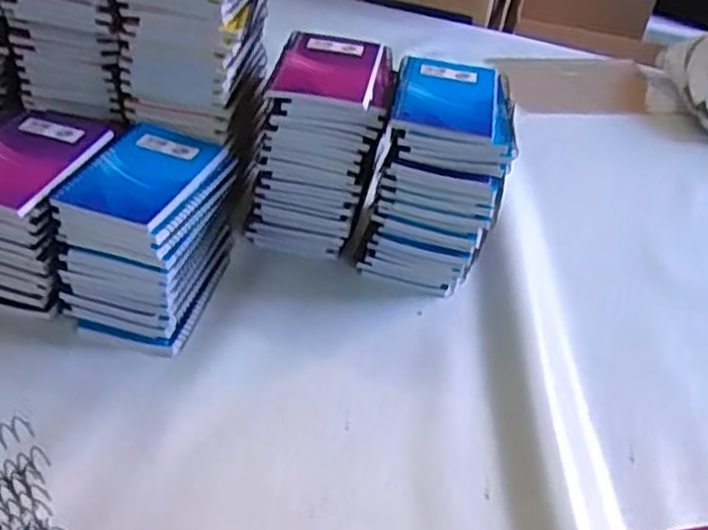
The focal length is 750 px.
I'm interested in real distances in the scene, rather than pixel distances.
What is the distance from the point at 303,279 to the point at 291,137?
131mm

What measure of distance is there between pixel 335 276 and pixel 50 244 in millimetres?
252

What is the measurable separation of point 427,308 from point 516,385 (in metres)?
0.11

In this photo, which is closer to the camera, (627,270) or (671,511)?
(671,511)

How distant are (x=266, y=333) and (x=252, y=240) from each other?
0.13 meters

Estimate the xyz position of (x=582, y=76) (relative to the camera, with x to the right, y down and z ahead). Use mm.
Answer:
(356, -294, 1167)

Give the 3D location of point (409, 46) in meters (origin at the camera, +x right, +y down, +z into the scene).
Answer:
(0.091, -0.363, 1.238)

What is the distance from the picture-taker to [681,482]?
1.821 feet

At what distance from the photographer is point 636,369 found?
0.63m

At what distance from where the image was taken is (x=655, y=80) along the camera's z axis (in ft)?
3.92

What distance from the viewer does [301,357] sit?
1.987ft

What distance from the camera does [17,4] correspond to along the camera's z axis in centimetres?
63.8

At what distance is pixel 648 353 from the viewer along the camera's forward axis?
0.65 metres

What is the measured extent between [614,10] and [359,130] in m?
1.11

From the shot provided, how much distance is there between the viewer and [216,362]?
0.59 m

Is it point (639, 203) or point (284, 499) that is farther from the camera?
point (639, 203)

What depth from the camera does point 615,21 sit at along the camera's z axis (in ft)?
5.02

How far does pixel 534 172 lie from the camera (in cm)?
89.1

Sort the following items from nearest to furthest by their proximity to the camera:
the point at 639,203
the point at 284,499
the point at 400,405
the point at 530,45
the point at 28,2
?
the point at 284,499 < the point at 400,405 < the point at 28,2 < the point at 639,203 < the point at 530,45

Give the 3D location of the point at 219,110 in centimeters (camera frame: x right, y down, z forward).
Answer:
(-11.8, -13.5, 65.7)

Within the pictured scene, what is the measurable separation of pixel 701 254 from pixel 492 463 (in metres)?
0.38

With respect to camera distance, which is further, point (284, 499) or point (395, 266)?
point (395, 266)

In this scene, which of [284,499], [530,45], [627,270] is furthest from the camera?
[530,45]
